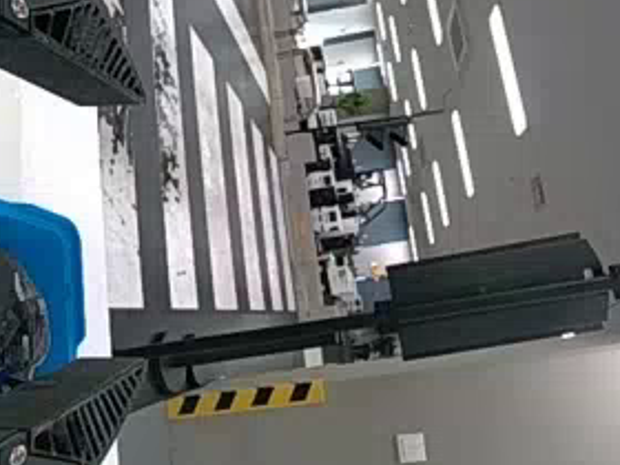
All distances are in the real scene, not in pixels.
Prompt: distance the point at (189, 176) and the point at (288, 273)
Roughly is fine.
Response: 3.5 m

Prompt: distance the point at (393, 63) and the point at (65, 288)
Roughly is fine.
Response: 7.5 m

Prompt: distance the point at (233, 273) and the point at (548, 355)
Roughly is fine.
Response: 2.4 m

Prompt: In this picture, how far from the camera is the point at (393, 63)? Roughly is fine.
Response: 7.3 m

